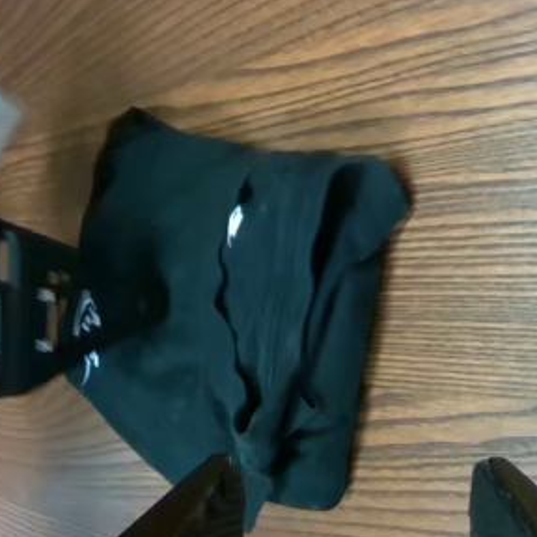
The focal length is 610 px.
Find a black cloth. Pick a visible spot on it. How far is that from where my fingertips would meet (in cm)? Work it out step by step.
Where the fingertips would meet: pixel (353, 490), depth ≈ 9.5 cm
Black cloth: pixel (237, 232), depth ≈ 26.7 cm
Forward = object depth − fingertip depth = 26.7 − 9.5 = 17.2 cm
Right of the fingertips ≈ -5.1 cm
Down from the fingertips ≈ -5.1 cm
Distance = √(forward² + right² + down²) = √(17.2² + (-5.1)² + (-5.1)²) = 18.7 cm
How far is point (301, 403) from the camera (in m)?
0.265
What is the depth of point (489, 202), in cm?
24.2
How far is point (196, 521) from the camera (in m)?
0.072
